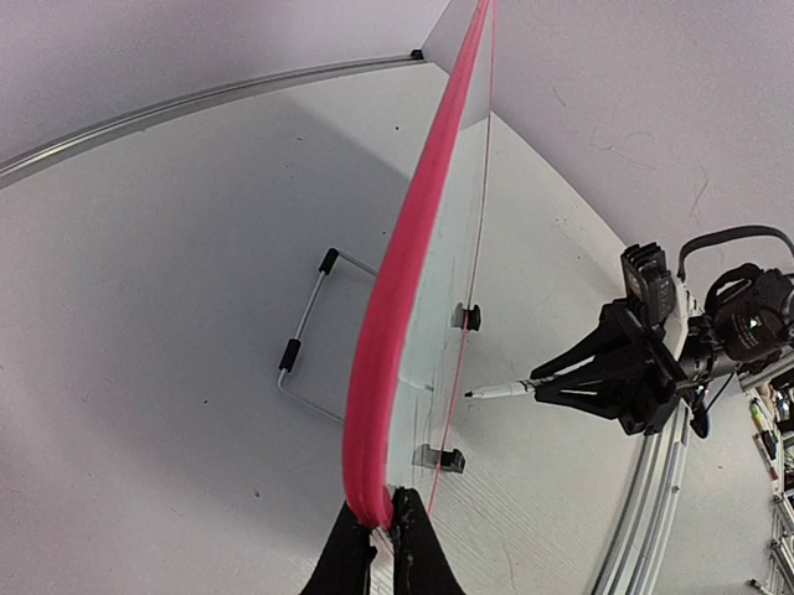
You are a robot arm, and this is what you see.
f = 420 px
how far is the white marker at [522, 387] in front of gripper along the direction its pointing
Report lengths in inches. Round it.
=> approximately 7in
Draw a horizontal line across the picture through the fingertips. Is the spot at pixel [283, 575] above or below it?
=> below
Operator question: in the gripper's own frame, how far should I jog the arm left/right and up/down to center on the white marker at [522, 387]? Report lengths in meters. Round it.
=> right 0.10m; down 0.10m
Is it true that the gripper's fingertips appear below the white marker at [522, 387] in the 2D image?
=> yes
